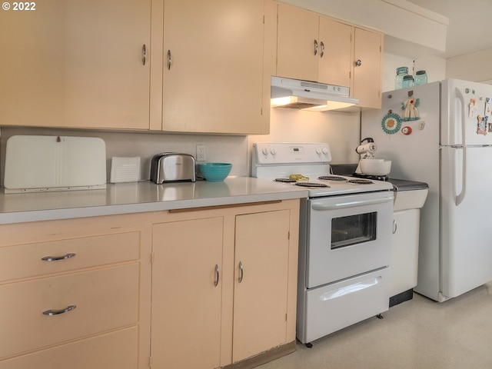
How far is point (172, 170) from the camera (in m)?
1.82
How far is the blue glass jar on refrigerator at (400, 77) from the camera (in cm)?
272.7
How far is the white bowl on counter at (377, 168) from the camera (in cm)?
229.9
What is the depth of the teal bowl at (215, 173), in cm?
193.0
